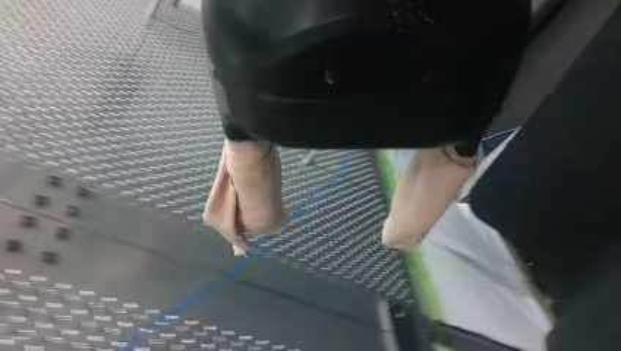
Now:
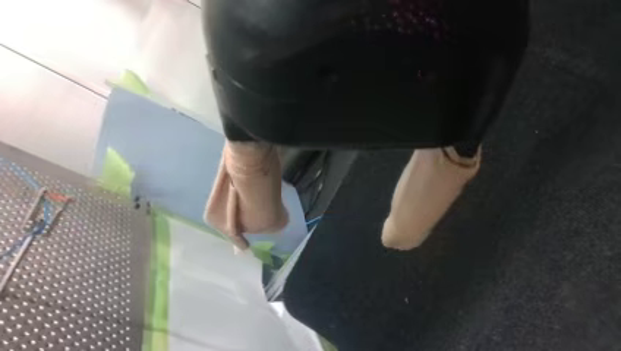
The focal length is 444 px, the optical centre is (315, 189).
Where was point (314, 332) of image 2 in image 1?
[495, 231]
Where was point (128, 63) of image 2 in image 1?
out of view
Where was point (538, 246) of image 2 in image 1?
out of view
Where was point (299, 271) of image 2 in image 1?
[488, 177]
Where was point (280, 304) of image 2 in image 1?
[467, 204]
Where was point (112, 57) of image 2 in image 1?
out of view
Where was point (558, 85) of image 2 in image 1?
out of view
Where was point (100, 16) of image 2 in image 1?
out of view
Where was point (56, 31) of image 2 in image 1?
out of view
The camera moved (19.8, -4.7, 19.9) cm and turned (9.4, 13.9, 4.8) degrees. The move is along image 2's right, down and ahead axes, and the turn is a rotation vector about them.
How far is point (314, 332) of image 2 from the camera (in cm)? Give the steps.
In image 1: (495, 231)
Lens distortion: small
With the camera's turn undone = (495, 231) rotated by (-9.4, -13.9, -4.8) degrees = (387, 291)
Shift in x = 387 - 314 = 73 px
Pixels from centre = 387 - 315 = 72 px
Depth = (focal length · move right - pixels from centre · move ahead) / shift = (444 · 19.8 - 72 · 19.9) / 73 = (8791.2 - 1432.8) / 73 = 7358.4 / 73 = 100.8 cm
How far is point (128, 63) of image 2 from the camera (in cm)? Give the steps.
In image 1: out of view, so can't triangulate
Depth by eye ≈ 136.6 cm
